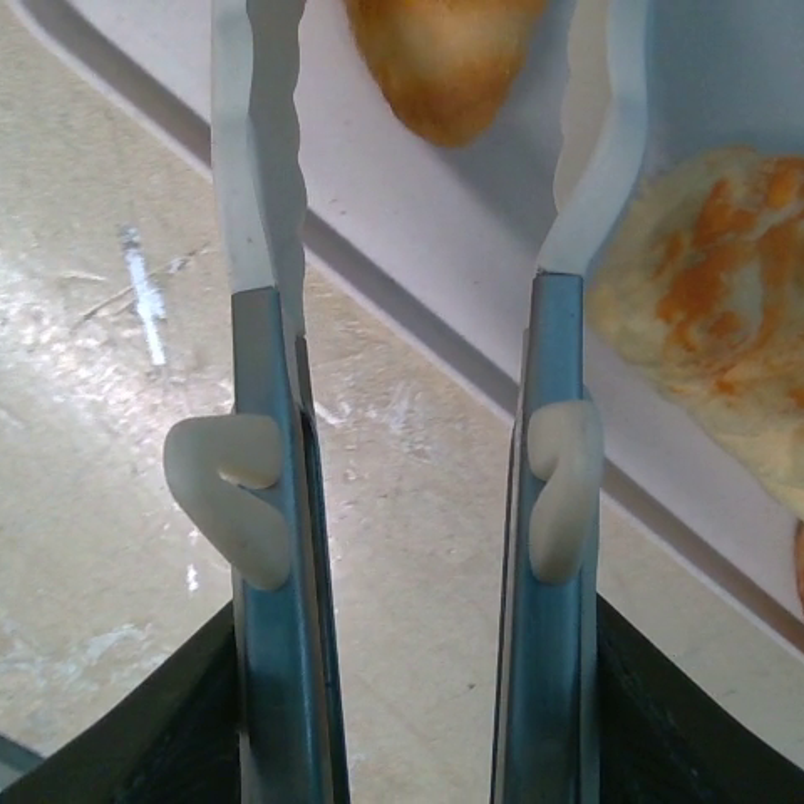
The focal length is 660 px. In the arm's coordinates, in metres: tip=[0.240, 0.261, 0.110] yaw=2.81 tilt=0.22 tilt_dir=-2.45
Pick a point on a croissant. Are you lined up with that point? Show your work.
Croissant: pixel (771, 319)
Where the gripper would land: (376, 407)
Gap right in the picture: about 0.087 m
Gap up in the picture: about 0.032 m
Picture right, in the arm's axes = (cos(yaw), sin(yaw)) = (cos(2.81), sin(2.81)) = (-0.946, 0.326)
Picture up, in the arm's axes = (-sin(yaw), cos(yaw)) = (-0.326, -0.946)
Move = gap right * picture right + gap up * picture up = 0.087 * (-0.946, 0.326) + 0.032 * (-0.326, -0.946) = (-0.093, -0.002) m
Target = tip + move = (0.240, 0.261) + (-0.093, -0.002) = (0.147, 0.259) m
Distance to move = sqrt((-0.093)^2 + (-0.002)^2) = 0.093 m
Lined up (within 0.02 m)? 0.093 >= 0.02, so no
